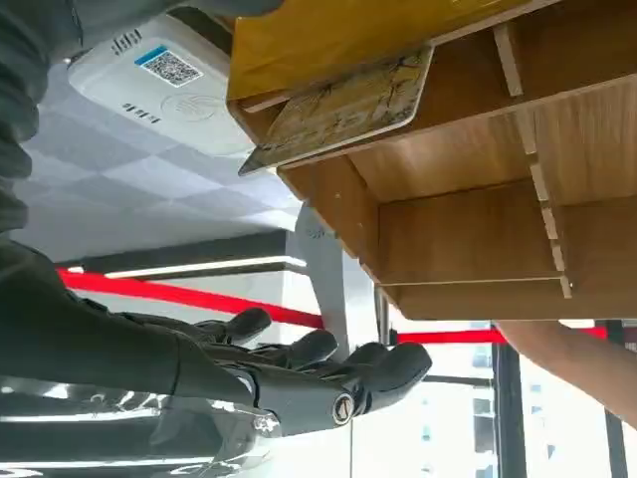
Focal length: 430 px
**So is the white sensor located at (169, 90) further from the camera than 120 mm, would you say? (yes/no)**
yes

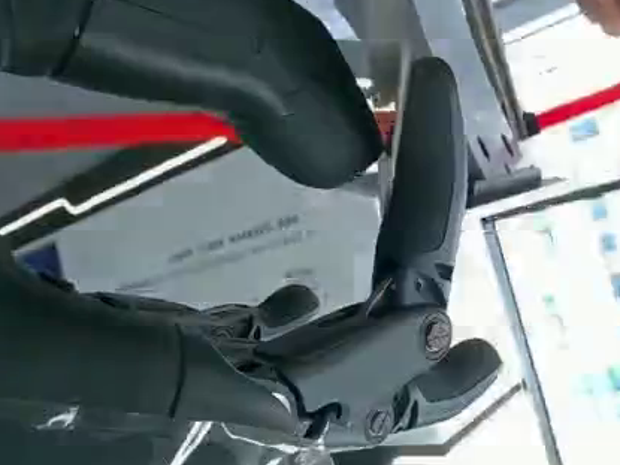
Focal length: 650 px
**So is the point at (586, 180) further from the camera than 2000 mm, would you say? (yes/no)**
yes

